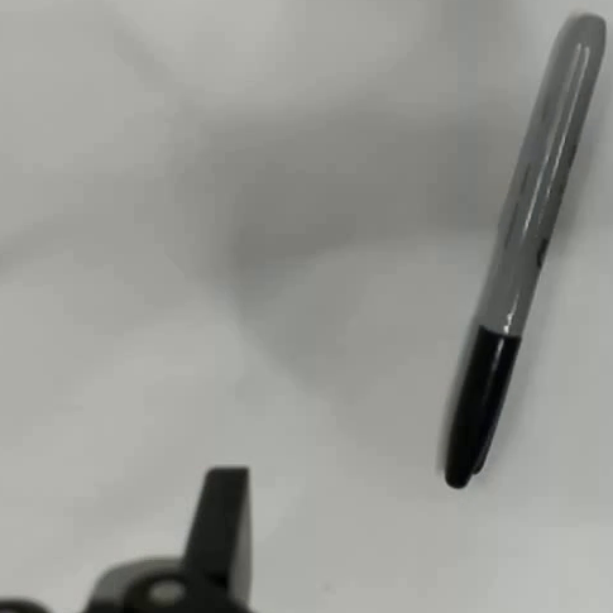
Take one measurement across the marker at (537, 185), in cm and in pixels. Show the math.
True size ≈ 13.8 cm
Edge pixels: (452, 485), (587, 14)
Size in pixels = √((587 − 452)² + (485 − 14)²) = 490 px
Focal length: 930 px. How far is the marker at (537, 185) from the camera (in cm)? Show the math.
Distance from the camera = focal length × true size ÷ size in pixels = 930 × 13.8 ÷ 490 = 26.2 cm
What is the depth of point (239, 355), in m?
0.28
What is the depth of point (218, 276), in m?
0.27
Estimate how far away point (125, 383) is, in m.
0.28
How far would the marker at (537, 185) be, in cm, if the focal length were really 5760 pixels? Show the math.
Distance from the camera = focal length × true size ÷ size in pixels = 5760 × 13.8 ÷ 490 = 162.2 cm
